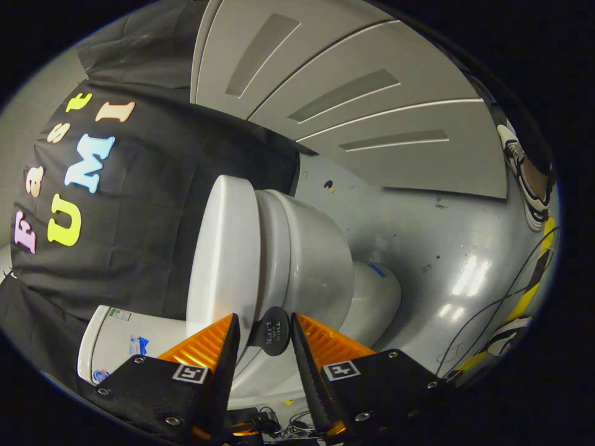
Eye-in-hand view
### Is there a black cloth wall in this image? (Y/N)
Y

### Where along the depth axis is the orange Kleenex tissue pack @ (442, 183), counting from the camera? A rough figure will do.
I don't see an orange Kleenex tissue pack.

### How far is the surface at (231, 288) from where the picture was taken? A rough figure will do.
13 centimetres

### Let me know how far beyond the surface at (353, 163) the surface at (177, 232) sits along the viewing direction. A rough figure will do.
48 centimetres

